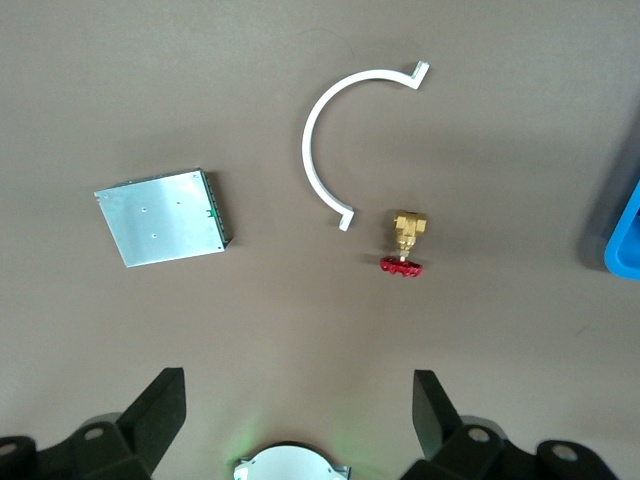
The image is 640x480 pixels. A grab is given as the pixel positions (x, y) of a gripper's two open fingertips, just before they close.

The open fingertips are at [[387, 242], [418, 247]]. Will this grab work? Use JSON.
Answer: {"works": true}

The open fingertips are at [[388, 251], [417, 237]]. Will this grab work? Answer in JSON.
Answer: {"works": false, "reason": "too_narrow"}

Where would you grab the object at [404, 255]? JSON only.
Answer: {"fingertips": [[387, 237], [421, 242]]}

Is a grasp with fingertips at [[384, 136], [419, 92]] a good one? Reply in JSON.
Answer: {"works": false, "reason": "finger_hits_object"}

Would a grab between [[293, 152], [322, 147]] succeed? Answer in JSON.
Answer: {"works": true}

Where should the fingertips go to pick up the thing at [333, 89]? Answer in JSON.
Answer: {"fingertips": [[300, 112], [324, 124]]}

